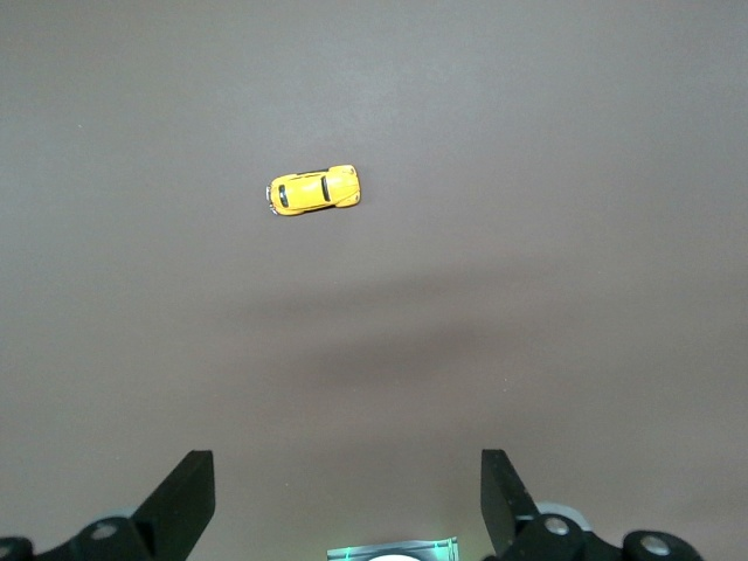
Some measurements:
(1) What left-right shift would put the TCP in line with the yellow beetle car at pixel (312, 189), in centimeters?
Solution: Left 6.5 cm.
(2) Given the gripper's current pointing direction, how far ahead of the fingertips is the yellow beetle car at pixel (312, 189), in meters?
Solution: About 0.368 m.
